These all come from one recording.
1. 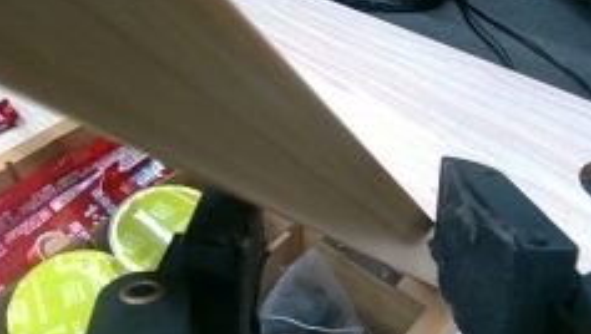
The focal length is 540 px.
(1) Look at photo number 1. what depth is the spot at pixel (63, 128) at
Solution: 29.9 cm
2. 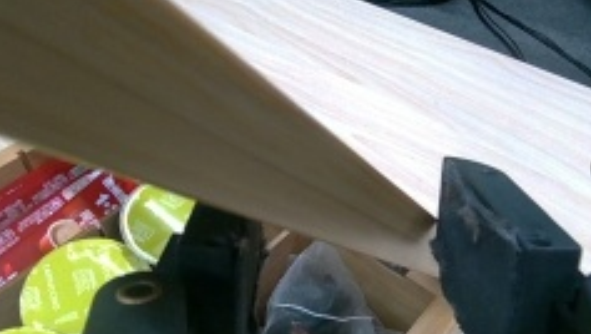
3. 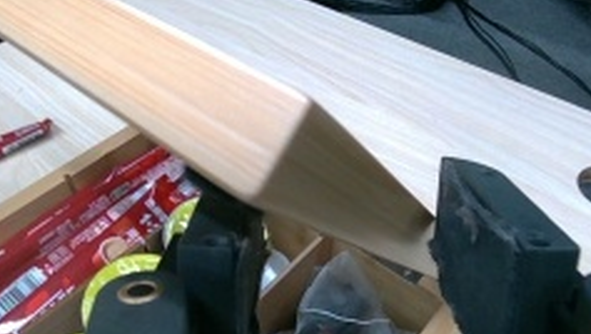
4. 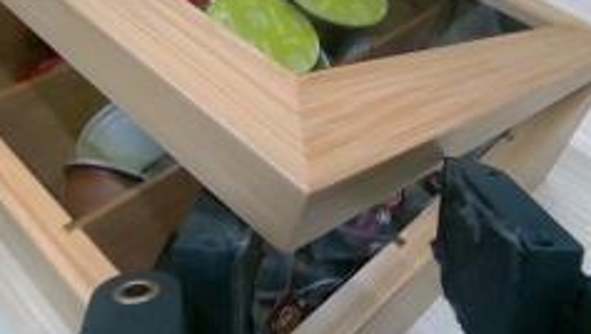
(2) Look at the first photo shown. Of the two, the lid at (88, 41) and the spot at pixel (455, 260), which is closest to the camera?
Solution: The lid at (88, 41)
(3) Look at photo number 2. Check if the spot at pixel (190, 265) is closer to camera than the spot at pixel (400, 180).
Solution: Yep
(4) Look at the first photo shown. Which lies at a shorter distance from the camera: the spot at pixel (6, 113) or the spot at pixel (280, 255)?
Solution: The spot at pixel (280, 255)
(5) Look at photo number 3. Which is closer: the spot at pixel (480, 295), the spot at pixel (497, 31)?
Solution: The spot at pixel (480, 295)
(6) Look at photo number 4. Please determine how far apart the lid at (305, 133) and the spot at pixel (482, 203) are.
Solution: 3.0 cm
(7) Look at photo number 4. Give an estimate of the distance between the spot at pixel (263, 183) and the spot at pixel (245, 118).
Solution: 1.1 cm
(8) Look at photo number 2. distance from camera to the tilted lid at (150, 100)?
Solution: 5.1 cm
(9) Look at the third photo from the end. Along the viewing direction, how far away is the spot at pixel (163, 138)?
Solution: 5.4 cm
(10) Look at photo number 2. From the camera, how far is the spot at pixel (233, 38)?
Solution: 49.7 cm
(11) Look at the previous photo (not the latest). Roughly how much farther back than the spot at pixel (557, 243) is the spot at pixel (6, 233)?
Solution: 22.1 cm
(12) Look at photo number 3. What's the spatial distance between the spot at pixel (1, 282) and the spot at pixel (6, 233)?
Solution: 2.9 cm
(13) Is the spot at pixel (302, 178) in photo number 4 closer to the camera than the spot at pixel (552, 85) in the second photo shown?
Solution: Yep
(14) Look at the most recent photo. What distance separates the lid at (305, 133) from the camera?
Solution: 8.7 cm
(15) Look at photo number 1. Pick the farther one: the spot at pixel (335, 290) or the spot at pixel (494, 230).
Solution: The spot at pixel (335, 290)
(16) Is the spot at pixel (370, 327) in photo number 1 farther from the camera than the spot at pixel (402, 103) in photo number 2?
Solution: Nope
